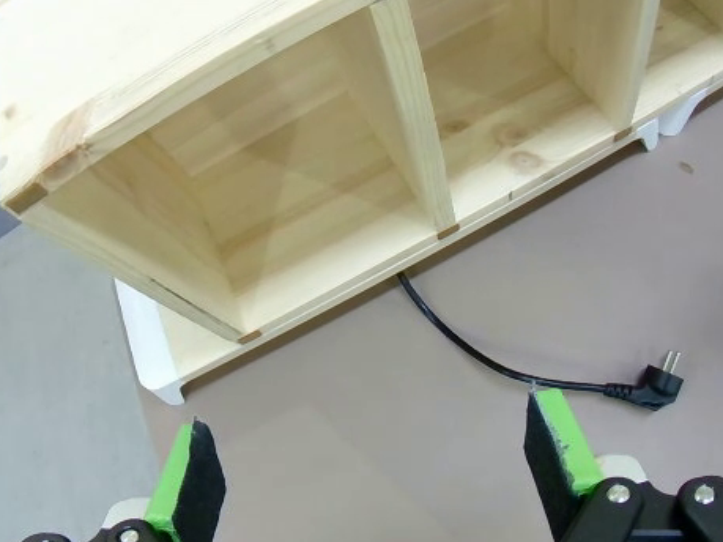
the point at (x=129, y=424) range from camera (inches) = 57.4
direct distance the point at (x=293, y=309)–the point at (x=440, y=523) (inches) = 8.8
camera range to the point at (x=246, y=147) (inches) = 21.2
